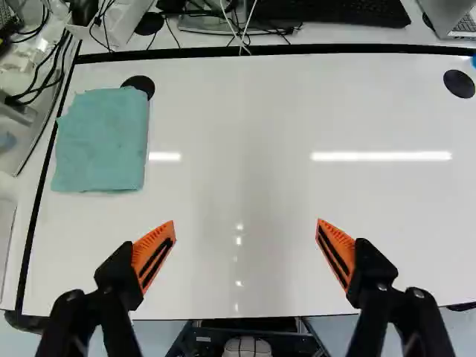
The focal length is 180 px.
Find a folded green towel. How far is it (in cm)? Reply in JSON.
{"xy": [102, 141], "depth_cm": 38.6}
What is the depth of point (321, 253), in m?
0.34
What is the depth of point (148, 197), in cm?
37.1
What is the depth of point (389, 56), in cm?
45.1
